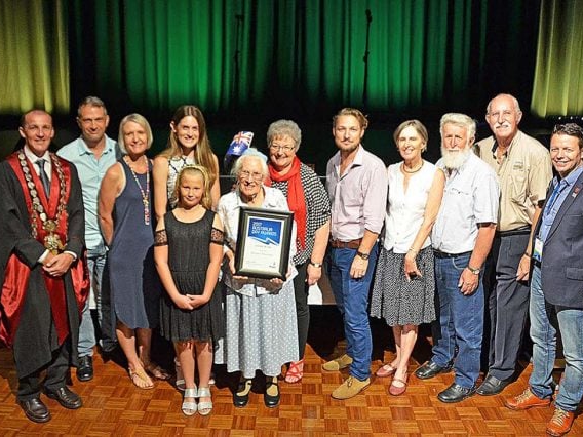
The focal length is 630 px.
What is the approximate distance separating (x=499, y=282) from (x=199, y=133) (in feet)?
5.73

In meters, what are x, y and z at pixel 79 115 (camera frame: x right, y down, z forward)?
(-1.17, -0.57, 3.50)

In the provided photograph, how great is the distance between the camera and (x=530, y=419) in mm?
3172

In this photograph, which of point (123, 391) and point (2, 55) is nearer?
point (123, 391)

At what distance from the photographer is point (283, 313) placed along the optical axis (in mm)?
3127

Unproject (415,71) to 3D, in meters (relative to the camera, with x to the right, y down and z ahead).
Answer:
(1.82, -2.17, 9.36)

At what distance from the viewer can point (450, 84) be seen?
30.4 feet

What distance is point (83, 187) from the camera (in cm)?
342

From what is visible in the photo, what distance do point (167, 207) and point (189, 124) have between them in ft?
1.41

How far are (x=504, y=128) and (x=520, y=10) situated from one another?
247 inches

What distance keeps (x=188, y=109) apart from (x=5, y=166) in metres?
0.91

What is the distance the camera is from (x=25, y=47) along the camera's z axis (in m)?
8.37

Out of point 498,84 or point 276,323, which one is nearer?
point 276,323

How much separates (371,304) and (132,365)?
4.43 feet

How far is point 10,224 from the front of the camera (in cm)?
298

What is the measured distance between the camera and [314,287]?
12.2ft

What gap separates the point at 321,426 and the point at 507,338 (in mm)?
1115

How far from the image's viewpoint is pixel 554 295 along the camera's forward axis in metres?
2.94

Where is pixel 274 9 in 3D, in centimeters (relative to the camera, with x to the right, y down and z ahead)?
(-24, -293, 890)

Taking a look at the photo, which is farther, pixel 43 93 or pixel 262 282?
pixel 43 93

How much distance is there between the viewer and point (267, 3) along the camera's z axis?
8.89 m
